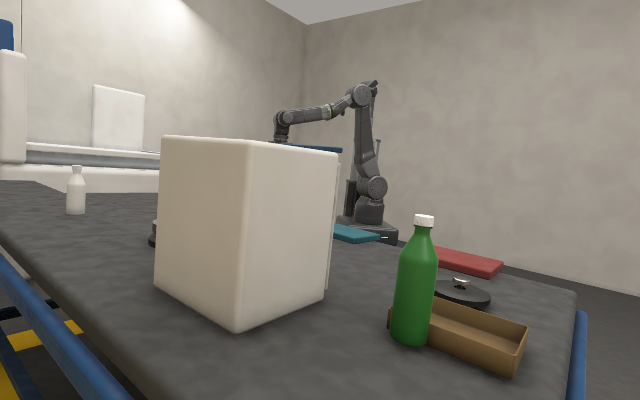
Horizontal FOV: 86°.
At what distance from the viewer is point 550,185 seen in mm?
4160

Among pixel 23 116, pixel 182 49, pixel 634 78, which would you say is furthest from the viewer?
pixel 182 49

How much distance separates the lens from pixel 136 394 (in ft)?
4.913

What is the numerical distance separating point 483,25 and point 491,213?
8.189ft

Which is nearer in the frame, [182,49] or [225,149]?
[225,149]

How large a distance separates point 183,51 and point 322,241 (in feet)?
15.946

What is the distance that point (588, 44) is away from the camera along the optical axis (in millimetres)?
3910

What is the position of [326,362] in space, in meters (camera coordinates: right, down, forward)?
(0.010, 0.244, 0.519)

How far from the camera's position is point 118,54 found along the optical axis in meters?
4.074

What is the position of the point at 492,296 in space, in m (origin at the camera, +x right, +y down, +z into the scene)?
(0.445, 0.249, 0.891)

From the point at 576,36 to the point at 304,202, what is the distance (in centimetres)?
485.4

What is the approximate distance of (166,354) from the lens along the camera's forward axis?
497mm

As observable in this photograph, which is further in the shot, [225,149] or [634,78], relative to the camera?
[634,78]

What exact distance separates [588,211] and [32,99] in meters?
6.127

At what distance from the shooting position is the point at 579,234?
3.997 meters

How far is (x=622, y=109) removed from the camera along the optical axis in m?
3.744

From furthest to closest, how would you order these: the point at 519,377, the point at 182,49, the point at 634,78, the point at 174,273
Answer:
the point at 182,49, the point at 634,78, the point at 174,273, the point at 519,377

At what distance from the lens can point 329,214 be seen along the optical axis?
0.714m

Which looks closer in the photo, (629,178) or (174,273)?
(174,273)

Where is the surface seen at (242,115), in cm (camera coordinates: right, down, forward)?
(-125.7, -137.0, 559.7)

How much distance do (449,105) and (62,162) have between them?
4529 millimetres

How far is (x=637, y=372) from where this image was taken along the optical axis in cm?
212.2

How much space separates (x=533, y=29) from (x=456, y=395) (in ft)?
16.607
